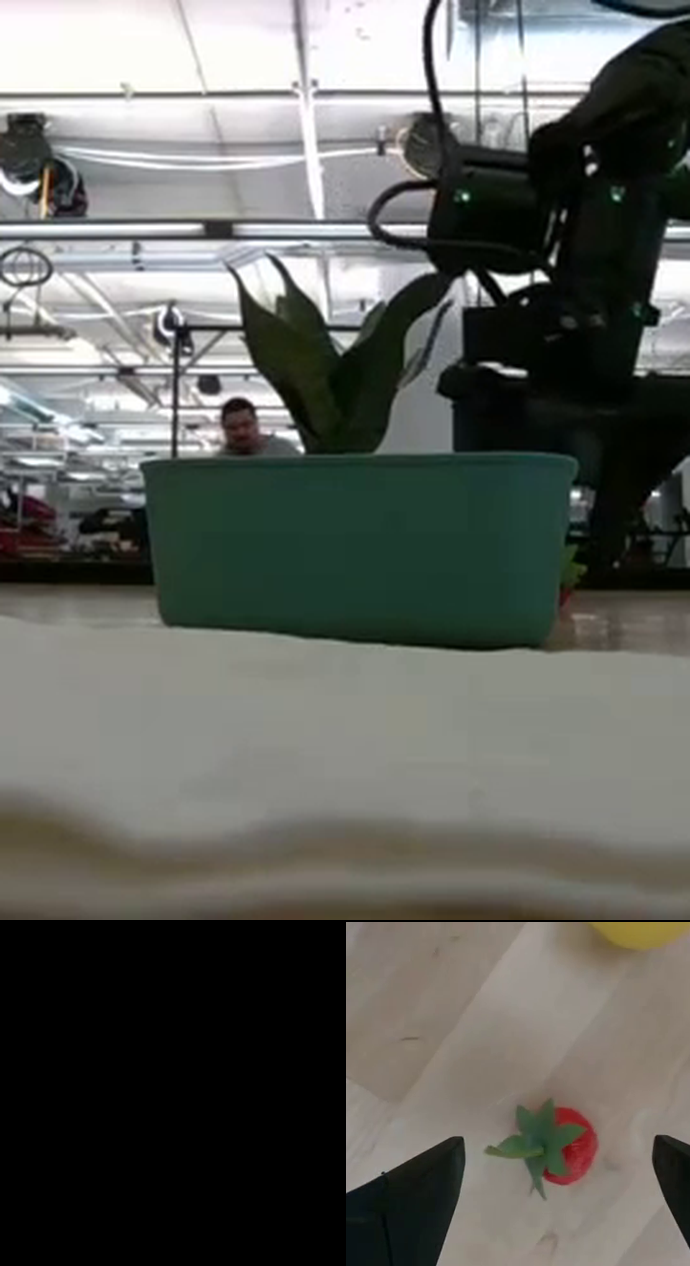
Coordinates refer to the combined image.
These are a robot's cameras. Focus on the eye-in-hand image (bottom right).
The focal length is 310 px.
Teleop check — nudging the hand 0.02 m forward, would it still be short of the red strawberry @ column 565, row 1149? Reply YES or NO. NO
